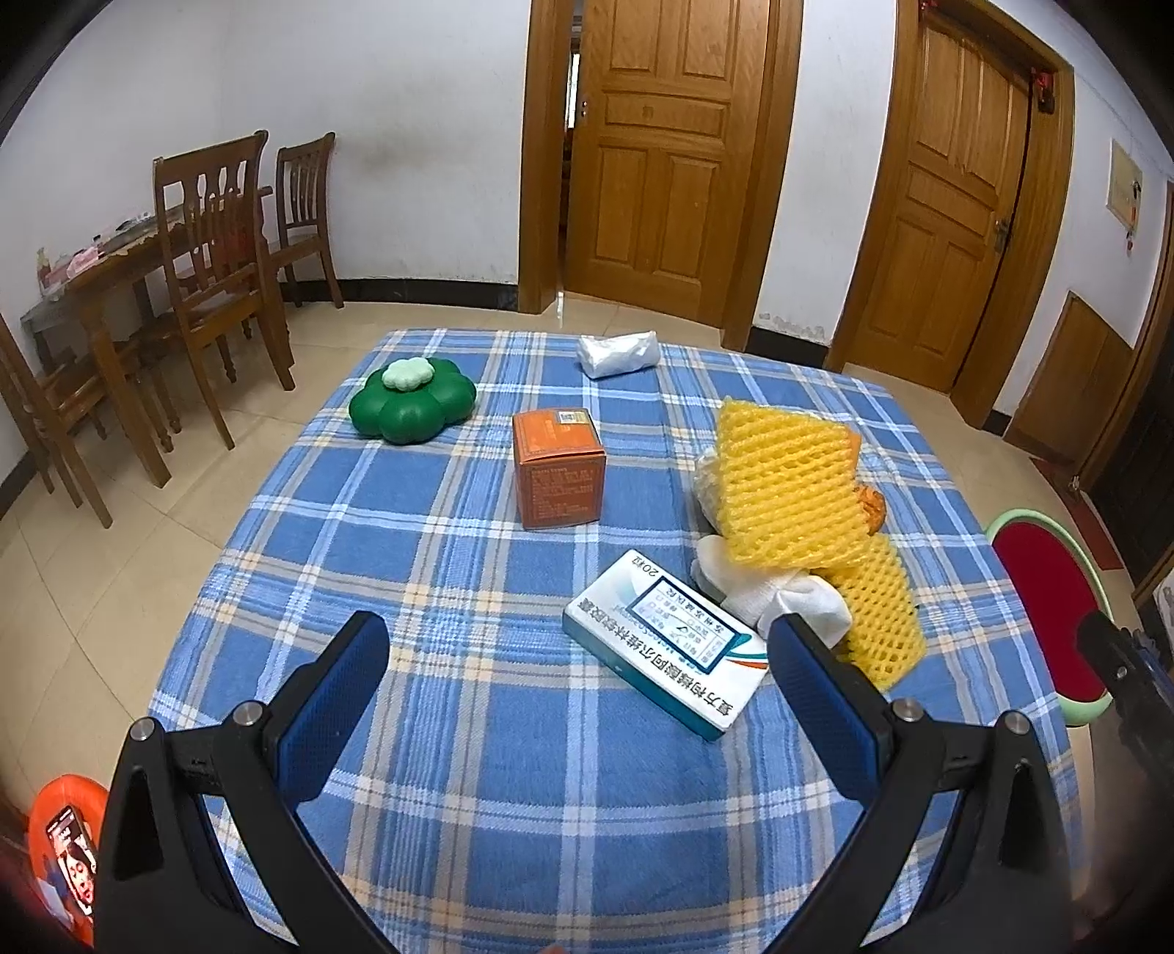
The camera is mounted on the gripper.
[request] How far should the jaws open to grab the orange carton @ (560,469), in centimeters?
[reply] About 4.6 centimeters.
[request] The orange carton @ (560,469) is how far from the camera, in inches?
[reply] It's 8.9 inches away.
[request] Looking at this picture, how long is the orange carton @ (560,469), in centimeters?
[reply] Best guess, 6.6 centimeters.
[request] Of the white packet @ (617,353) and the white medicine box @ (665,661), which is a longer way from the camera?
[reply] The white packet is further.
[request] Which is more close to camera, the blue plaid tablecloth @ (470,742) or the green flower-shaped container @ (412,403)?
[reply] Looks like the blue plaid tablecloth.
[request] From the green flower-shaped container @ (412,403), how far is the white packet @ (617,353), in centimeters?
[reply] Approximately 17.8 centimeters.
